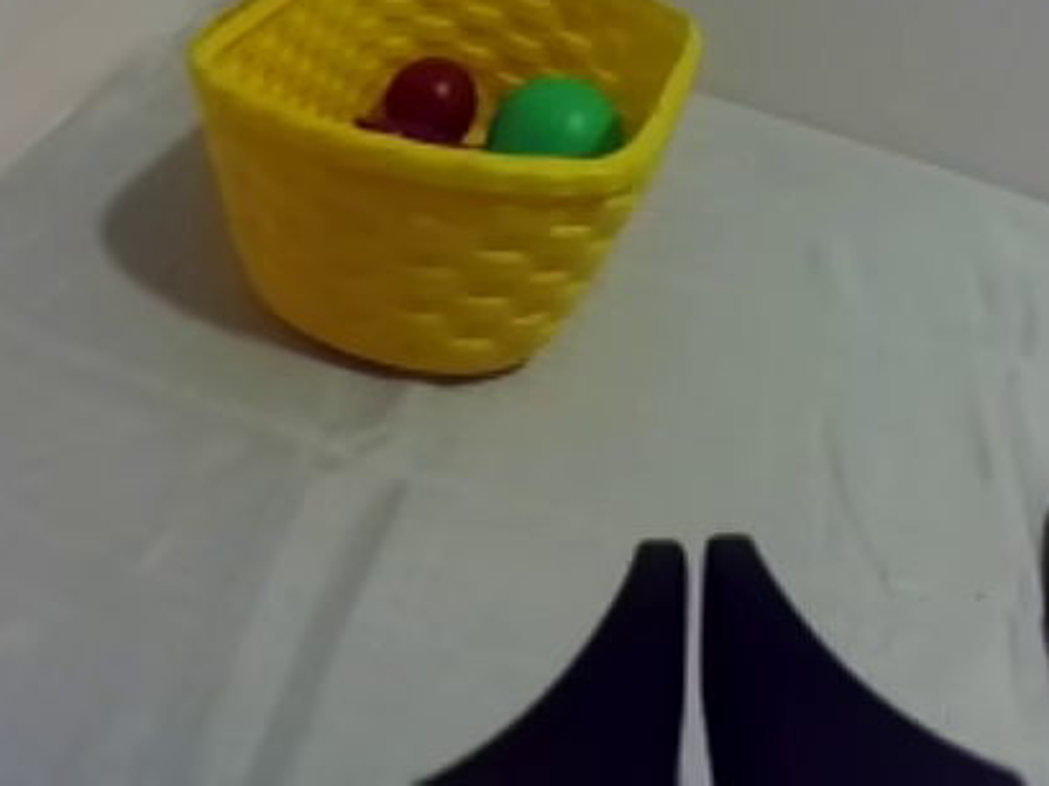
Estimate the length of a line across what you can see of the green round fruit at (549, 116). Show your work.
Physical span ~ 5.8 cm
Edges: (495, 116), (620, 116)
Span in the image = 620 - 495 = 125 px
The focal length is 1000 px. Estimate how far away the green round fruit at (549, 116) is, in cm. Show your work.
Distance from the camera = focal length * physical span / span in the image = 1000 * 5.8 / 125 = 46.4 cm
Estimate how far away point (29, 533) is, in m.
0.27
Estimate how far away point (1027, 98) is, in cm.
63.9
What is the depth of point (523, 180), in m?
0.31
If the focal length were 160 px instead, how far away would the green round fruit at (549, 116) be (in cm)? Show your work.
Distance from the camera = focal length * physical span / span in the image = 160 * 5.8 / 125 = 7.4 cm
